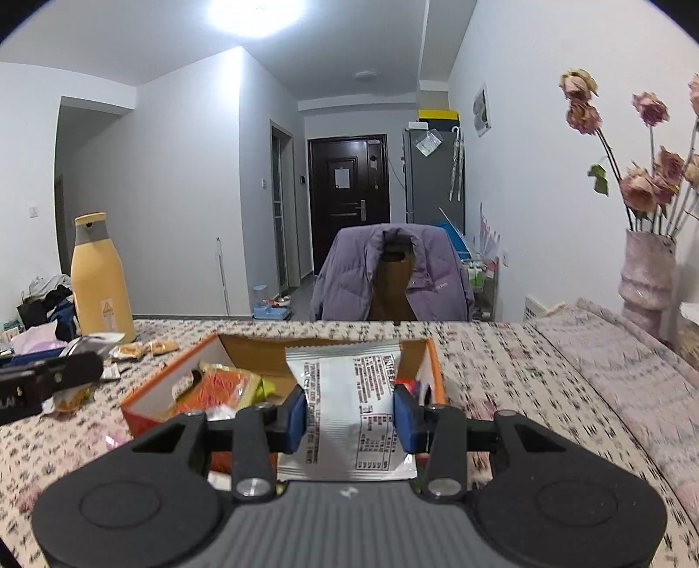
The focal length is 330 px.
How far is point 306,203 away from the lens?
4.572m

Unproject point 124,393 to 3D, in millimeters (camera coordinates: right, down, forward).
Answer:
(-369, 126, 427)

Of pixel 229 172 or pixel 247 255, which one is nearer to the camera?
pixel 229 172

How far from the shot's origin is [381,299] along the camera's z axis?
4.107ft

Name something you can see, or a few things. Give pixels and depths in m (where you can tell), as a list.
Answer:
- open cardboard box (280, 358)
- soft patterned cloth (503, 363): 0.494 m
- ribbed pale vase (647, 280)

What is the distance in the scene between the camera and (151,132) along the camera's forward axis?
2.439 meters

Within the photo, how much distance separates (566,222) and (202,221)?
9.174ft

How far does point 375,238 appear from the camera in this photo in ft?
3.928

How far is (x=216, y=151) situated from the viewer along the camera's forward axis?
2472 millimetres

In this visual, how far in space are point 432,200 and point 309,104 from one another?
8.528 ft

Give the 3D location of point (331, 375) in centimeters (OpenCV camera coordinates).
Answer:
(-0.8, 2.6, 14.1)

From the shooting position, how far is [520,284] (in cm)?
154.0

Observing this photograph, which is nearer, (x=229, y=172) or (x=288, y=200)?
(x=229, y=172)

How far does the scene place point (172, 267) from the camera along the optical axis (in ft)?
9.340

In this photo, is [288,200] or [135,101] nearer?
[135,101]

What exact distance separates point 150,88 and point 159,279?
2101 millimetres

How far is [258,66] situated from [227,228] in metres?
1.833

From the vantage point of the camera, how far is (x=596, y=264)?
812 mm
